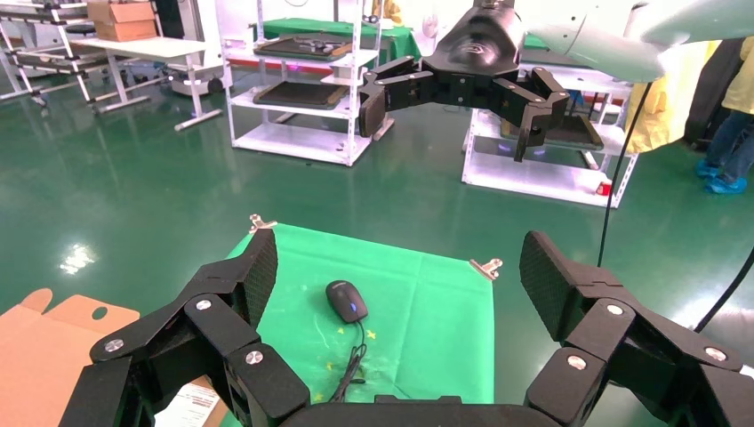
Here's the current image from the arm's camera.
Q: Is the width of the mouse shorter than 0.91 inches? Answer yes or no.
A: no
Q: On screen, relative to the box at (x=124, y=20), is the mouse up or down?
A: down
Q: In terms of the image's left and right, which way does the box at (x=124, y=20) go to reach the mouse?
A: right
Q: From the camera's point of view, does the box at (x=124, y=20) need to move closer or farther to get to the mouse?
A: closer
